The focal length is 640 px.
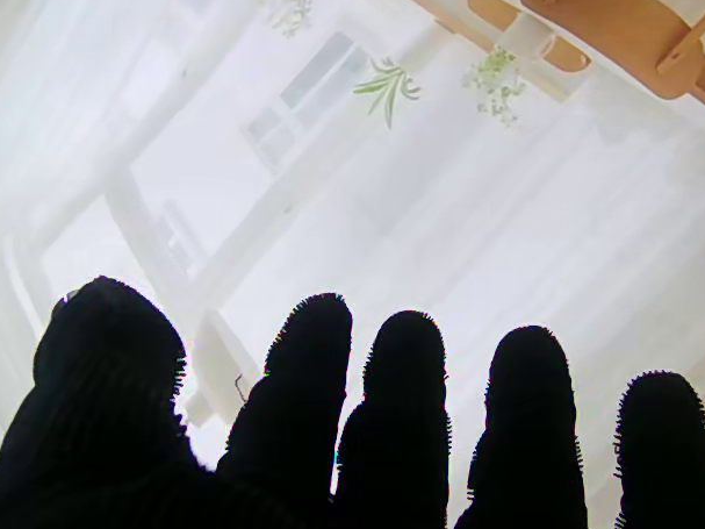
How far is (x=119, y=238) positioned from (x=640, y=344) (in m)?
0.57

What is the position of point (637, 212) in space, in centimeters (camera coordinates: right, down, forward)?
(21.2, -3.9, 46.1)

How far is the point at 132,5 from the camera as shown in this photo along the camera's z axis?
2.686ft

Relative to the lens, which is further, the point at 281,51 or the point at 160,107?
the point at 160,107

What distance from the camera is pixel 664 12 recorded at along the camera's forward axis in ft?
1.56

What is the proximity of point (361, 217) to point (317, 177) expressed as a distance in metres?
0.07

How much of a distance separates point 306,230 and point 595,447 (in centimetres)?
31.6

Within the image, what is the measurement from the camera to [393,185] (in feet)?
1.87

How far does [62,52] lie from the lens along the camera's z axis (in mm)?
869

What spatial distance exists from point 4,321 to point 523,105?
27.58 inches

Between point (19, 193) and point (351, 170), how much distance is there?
0.54 metres

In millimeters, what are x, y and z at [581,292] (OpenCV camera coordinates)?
(174, 21, 473)

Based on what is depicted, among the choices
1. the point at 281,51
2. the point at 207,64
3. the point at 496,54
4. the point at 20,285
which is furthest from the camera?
the point at 20,285

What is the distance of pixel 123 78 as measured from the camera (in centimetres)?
82.7

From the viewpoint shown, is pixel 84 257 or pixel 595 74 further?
pixel 84 257

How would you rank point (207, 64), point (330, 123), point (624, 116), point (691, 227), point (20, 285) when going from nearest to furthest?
point (691, 227), point (624, 116), point (330, 123), point (207, 64), point (20, 285)

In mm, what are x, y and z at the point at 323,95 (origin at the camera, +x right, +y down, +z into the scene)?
(-28, -171, 644)

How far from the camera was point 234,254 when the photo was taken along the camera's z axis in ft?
2.13

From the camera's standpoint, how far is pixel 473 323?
512 millimetres

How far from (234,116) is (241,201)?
0.11 metres

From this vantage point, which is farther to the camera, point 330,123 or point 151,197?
point 151,197

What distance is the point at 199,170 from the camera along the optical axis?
71.0 cm

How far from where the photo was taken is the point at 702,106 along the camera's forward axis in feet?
1.48
